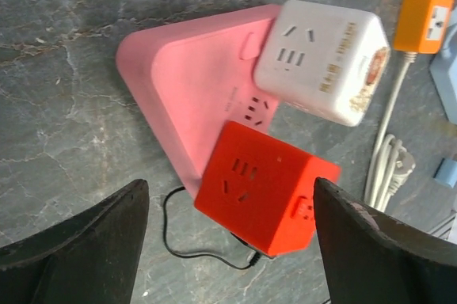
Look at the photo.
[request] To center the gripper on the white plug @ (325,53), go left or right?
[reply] Compared with the jaws, the white plug @ (325,53) is off to the right.
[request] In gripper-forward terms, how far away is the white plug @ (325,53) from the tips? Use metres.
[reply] Looking down the gripper's axis, the fingertips are behind the white plug @ (325,53) by 0.072m.
